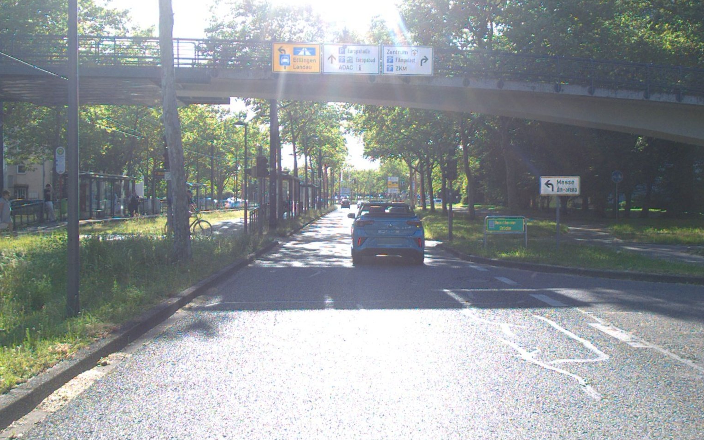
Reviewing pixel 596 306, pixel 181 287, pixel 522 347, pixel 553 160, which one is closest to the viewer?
pixel 522 347

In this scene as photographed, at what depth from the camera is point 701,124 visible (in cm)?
2850

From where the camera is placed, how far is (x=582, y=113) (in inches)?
1104

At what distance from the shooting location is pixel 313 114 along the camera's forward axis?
52.3m

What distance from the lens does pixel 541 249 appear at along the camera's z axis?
67.0ft

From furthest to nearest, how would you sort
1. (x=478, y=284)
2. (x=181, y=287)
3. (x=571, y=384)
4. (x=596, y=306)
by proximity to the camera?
(x=478, y=284), (x=181, y=287), (x=596, y=306), (x=571, y=384)

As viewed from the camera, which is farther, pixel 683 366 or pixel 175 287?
pixel 175 287

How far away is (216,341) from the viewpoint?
8.01 m

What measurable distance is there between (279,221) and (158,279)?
2344 centimetres

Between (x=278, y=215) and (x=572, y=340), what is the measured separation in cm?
3145

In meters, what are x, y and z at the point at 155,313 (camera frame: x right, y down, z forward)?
(-2.37, 1.08, 9.01)

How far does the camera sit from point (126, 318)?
8380 mm

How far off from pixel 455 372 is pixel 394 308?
3.67 m

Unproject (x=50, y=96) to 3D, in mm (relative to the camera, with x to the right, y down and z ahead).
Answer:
(-11106, -4356, 27299)

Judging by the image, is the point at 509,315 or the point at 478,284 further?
the point at 478,284

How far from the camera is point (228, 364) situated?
22.9 ft

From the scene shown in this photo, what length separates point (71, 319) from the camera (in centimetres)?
816

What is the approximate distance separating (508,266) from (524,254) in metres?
1.12

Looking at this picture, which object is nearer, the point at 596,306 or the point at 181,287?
the point at 596,306

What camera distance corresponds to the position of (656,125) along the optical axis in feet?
92.9

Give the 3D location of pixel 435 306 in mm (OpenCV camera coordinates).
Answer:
(1184, 1171, 10624)

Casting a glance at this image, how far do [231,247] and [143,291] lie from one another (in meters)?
8.94

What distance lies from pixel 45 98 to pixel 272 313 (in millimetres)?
21428
